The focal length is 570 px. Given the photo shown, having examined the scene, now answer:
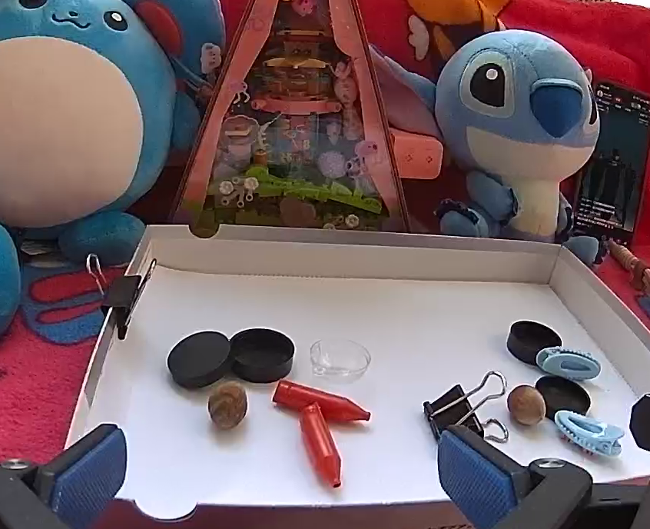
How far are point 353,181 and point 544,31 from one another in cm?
27.6

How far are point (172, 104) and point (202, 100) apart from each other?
24 millimetres

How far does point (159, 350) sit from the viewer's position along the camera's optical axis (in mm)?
292

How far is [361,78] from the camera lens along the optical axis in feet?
1.228

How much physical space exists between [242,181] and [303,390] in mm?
195

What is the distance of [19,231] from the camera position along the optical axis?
35.6 centimetres

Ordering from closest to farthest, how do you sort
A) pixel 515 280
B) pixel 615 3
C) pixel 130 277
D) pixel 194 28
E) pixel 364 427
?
pixel 364 427, pixel 130 277, pixel 194 28, pixel 515 280, pixel 615 3

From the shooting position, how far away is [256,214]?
0.419m

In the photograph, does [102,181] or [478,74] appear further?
[478,74]

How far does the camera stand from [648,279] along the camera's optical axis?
0.425 meters

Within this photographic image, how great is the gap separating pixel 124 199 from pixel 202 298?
0.096 metres

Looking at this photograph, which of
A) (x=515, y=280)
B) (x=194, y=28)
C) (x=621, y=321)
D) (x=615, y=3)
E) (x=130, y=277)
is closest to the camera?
(x=130, y=277)

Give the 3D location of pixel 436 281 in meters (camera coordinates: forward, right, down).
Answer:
(0.401, 0.079, 0.012)

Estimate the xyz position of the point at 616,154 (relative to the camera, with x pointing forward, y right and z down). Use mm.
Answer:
(519, 295, -113)

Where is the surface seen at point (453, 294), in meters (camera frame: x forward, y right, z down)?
(0.386, 0.088, 0.020)

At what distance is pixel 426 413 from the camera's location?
268 mm

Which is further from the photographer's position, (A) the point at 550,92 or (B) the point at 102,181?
(A) the point at 550,92

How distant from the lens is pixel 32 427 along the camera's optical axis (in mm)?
228

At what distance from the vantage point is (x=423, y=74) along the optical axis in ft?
1.600

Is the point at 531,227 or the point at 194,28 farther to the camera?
the point at 531,227

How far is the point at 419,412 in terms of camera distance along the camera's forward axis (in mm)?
275

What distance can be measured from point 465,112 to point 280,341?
0.232 metres
